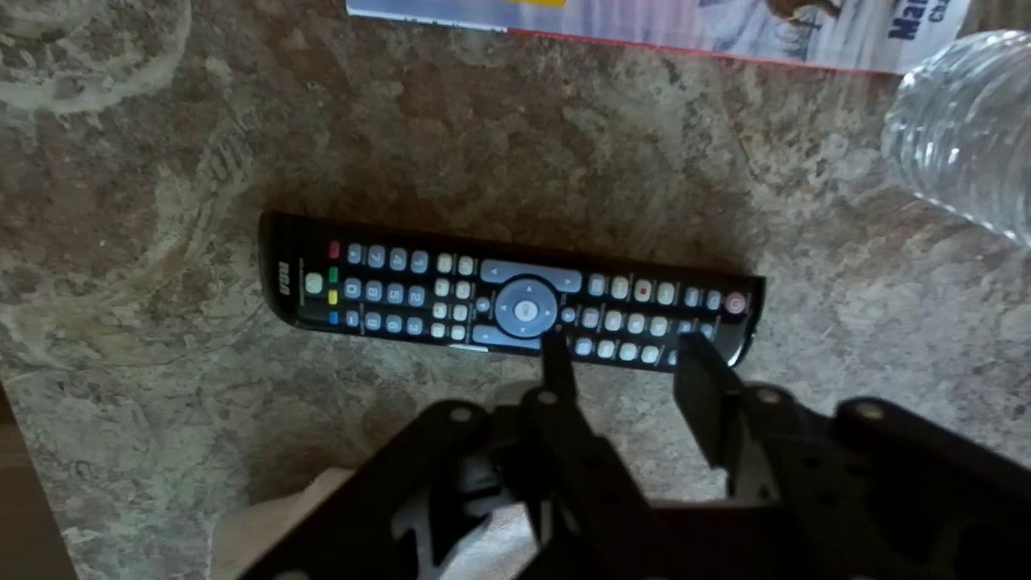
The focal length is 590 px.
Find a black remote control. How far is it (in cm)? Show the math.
Pixel: (450, 279)
Endpoints: (259, 266), (754, 332)
Span in the image = sqrt((754 - 259)^2 + (332 - 266)^2) = 499 px
True span: about 20.1 cm
Depth = focal length * true span / span in the image = 590 * 20.1 / 499 = 23.8 cm
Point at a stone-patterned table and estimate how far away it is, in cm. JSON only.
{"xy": [418, 145], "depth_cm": 23.8}
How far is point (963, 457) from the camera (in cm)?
10.4
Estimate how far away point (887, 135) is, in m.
0.23
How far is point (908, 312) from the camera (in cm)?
27.4
